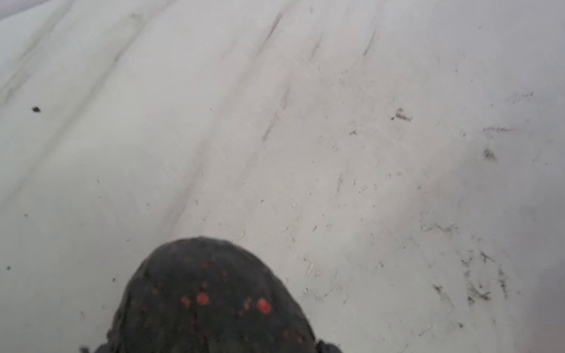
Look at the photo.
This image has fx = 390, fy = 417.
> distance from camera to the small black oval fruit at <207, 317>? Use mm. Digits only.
71
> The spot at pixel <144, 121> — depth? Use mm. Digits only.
235
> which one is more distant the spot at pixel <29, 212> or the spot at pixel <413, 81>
spot at pixel <413, 81>
